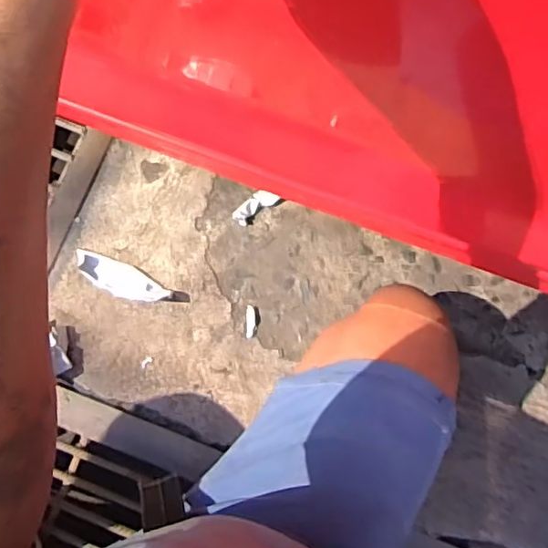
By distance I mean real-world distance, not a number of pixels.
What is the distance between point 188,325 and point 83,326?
0.143 metres

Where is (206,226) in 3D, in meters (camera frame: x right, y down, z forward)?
(-0.093, -0.066, 0.827)

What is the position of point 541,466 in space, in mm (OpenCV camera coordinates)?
(335, 242, 766)

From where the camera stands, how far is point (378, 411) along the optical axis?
0.547 m

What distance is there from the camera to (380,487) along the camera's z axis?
1.740 ft

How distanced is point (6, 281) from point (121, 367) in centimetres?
61.9

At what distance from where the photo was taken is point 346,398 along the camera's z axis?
0.560 metres

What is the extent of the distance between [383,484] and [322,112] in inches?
12.74

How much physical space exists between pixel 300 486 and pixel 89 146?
585mm

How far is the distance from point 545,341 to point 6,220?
30.31 inches

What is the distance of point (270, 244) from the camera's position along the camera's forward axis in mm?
827

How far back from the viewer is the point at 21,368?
0.667ft

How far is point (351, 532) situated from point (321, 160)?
31.7 centimetres

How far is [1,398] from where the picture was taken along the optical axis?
0.657 ft

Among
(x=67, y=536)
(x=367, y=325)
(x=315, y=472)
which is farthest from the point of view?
(x=67, y=536)

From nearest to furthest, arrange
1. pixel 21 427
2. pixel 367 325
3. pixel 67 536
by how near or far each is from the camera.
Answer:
pixel 21 427, pixel 367 325, pixel 67 536

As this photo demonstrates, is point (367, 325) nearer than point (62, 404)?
Yes

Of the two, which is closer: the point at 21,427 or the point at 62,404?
the point at 21,427

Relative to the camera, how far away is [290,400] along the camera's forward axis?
0.590 m

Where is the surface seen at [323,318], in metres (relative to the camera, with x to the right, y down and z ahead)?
(0.065, 0.059, 0.799)

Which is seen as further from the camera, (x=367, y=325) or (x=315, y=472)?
(x=367, y=325)

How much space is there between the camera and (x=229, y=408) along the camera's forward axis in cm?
77.3

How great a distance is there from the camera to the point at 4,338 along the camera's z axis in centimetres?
19.3
